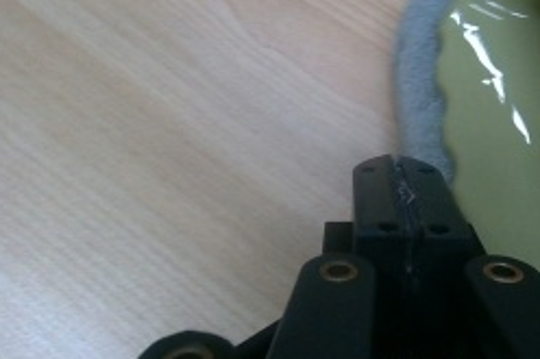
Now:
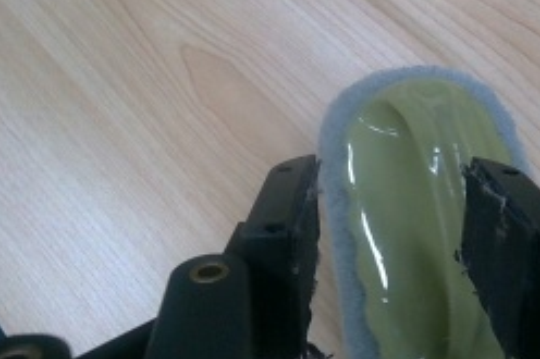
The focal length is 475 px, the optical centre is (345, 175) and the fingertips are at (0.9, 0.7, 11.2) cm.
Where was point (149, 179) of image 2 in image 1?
[204, 150]
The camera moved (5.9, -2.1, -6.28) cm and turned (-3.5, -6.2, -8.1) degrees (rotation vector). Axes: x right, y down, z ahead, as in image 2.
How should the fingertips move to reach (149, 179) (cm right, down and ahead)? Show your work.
Same point in image 1: (204, 150)
Lens distortion: small
Corrected for the turn = (204, 150) rotated by (3.5, 6.2, 8.1) degrees = (264, 106)
Shift in x = 264 - 149 = 115 px
Pixels from centre = 264 - 345 = -81 px
Depth = (focal length * move right - pixels from centre * move ahead) / shift = (475 * 5.9 - (-81) * (-6.28)) / 115 = (2802.5 - 508.68) / 115 = 2293.82 / 115 = 19.9 cm
Right of the camera = (x - centre x) * depth / focal length = (149 - 345) * 19.9 / 475 = -8.2 cm
Down from the camera = (y - centre y) * depth / focal length = (179 - 175) * 19.9 / 475 = 0.2 cm
Offset = (right, down, depth) - fingertips = (-8.2, 0.2, 19.9) - (0.9, 0.7, 11.2) = (-9.1, -0.5, 8.7) cm
If I closed now, would that point be between the fingertips? no
